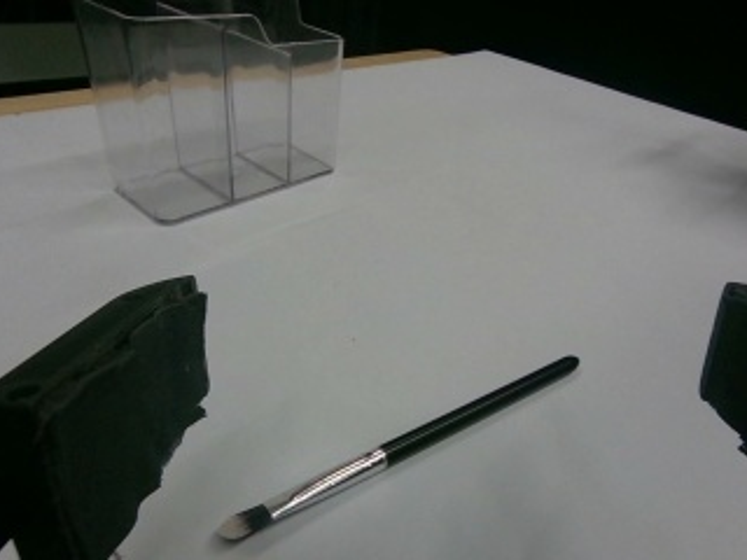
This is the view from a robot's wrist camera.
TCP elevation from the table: 0.083 m
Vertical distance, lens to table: 0.152 m
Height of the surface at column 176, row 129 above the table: 0.049 m
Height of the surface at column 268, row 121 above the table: 0.044 m
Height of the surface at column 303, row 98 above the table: 0.054 m
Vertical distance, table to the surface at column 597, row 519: 0.000 m
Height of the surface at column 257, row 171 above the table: 0.016 m
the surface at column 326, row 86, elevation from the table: 0.058 m
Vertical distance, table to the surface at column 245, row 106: 0.055 m
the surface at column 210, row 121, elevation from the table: 0.050 m
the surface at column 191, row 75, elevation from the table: 0.074 m
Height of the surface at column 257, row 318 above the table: 0.000 m
